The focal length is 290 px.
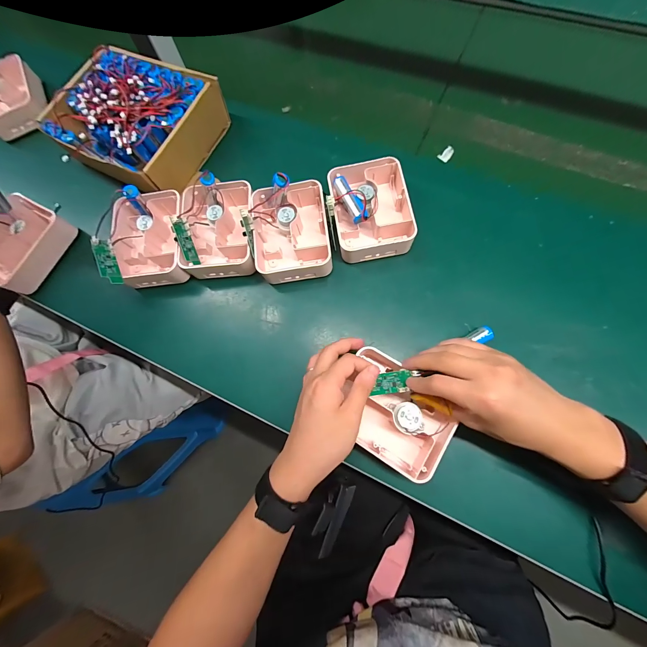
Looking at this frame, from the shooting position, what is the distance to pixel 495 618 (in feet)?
1.152

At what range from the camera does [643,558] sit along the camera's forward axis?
0.293m

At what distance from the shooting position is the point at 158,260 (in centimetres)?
41.5

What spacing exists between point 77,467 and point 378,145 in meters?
0.763

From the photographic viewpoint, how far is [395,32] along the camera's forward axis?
1.842 ft

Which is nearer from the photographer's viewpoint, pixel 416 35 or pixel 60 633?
pixel 416 35

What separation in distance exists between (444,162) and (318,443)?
1.469 feet

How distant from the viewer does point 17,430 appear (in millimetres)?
321

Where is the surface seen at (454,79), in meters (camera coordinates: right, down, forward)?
(0.224, -0.418, 0.500)

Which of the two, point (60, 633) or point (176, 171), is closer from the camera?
point (176, 171)

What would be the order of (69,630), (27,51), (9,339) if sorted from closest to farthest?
1. (9,339)
2. (27,51)
3. (69,630)

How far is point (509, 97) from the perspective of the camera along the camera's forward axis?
0.482 metres

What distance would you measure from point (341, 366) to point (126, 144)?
427mm

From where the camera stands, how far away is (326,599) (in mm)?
370

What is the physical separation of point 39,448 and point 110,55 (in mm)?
629

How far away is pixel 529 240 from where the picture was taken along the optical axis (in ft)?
1.287

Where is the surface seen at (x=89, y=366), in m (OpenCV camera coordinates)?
(-0.503, 0.093, 0.629)

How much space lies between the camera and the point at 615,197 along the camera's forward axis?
40.5 centimetres

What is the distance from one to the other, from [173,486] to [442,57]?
52.56 inches

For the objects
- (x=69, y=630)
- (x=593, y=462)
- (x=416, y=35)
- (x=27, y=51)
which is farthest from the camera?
(x=69, y=630)

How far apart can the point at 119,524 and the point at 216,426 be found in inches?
14.66

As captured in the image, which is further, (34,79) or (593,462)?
(34,79)

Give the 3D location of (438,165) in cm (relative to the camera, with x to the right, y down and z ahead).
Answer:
(18.0, -24.6, 45.6)
